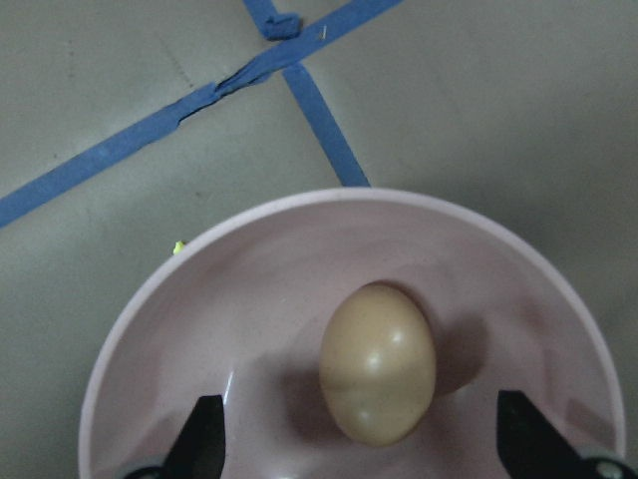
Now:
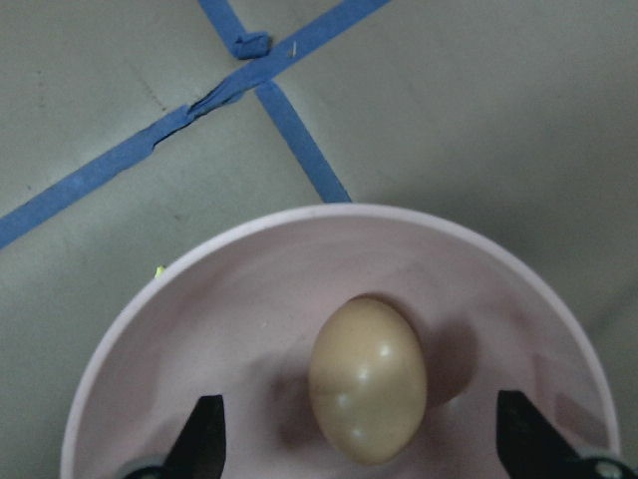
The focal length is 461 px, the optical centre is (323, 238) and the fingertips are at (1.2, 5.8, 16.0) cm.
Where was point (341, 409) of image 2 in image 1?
[350, 392]
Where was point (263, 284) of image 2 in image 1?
[280, 265]
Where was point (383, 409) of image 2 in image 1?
[392, 393]
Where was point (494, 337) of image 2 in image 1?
[507, 330]
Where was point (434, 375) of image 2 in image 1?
[442, 364]
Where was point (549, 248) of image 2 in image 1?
[566, 244]
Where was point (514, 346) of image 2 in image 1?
[526, 340]
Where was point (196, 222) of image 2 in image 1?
[217, 199]
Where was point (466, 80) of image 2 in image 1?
[494, 73]
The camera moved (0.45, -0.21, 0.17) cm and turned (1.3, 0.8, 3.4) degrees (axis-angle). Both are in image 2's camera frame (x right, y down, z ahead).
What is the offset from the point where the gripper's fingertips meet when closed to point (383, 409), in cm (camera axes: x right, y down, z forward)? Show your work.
Match in image 1: (392, 393)
Lens distortion: small
Corrected for the turn = (392, 393) rotated by (-1.3, -0.8, -3.4) degrees = (395, 400)
Shift in x = 395 - 383 = 12 px
Pixels from centre = 395 - 323 = 72 px
Depth = (focal length * move right - pixels from centre * move ahead) / shift = (461 * 0.45 - 72 * 0.17) / 12 = (207.45 - 12.24) / 12 = 195.21 / 12 = 16.3 cm
Right of the camera = (x - centre x) * depth / focal length = (383 - 323) * 16.3 / 461 = 2.1 cm
Down from the camera = (y - centre y) * depth / focal length = (409 - 238) * 16.3 / 461 = 6.0 cm
Offset = (right, down, depth) - fingertips = (2.1, 6.0, 16.3) - (1.2, 5.8, 16.0) = (0.9, 0.2, 0.3) cm
If I closed now, would that point be between the fingertips? yes
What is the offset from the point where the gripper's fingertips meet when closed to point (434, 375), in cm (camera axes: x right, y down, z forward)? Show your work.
Match in image 1: (442, 364)
Lens distortion: small
Corrected for the turn = (442, 364) rotated by (-1.3, -0.8, -3.4) degrees = (443, 368)
Shift in x = 443 - 434 = 9 px, too small to triangulate
Estimated depth ~ 18.1 cm
Right of the camera = (x - centre x) * depth / focal length = (434 - 323) * 18.1 / 461 = 4.4 cm
Down from the camera = (y - centre y) * depth / focal length = (375 - 238) * 18.1 / 461 = 5.4 cm
Offset = (right, down, depth) - fingertips = (4.4, 5.4, 18.1) - (1.2, 5.8, 16.0) = (3.2, -0.4, 2.1) cm
If I closed now, would that point be between the fingertips? no
